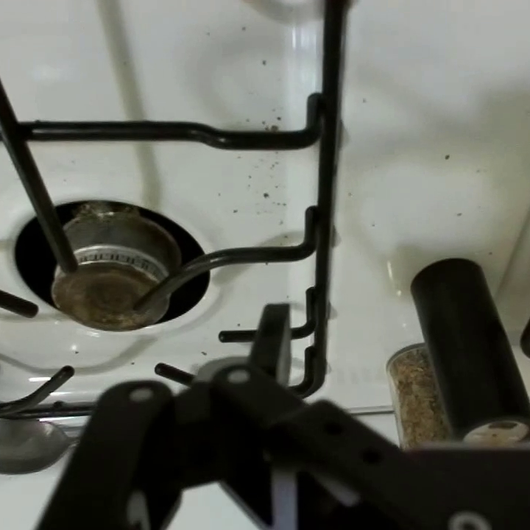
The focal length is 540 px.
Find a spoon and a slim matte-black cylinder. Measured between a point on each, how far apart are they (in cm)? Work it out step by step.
Spoon: pixel (8, 446), depth ≈ 34.3 cm
Slim matte-black cylinder: pixel (483, 392), depth ≈ 24.1 cm
Gap across the image ≈ 27.9 cm
Depth gap = 34.3 - 24.1 = 10.2 cm
Straight-line distance = √(gap across the image² + depth gap²) = √(27.9² + 10.2²) = 29.7 cm
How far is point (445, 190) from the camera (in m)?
0.255
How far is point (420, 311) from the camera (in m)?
0.286
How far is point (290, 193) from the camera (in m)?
0.274
